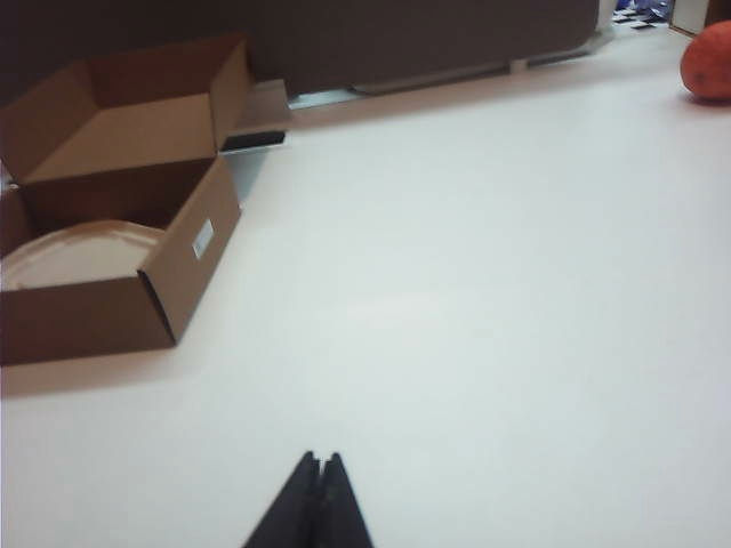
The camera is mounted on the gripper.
### At which pixel can you see the paper box, and how far away, in inches? Format: JSON
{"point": [127, 240], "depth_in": 18}

### please estimate depth for the surface at column 88, row 32
Give it in inches. Round it. Format: JSON
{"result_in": 26}

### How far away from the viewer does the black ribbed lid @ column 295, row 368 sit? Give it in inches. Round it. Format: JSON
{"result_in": null}

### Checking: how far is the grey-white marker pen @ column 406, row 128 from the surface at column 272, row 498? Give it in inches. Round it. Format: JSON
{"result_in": null}

### What's the camera's distance to the surface at column 199, row 295? Give it in inches. Round it. Format: JSON
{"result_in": 15}

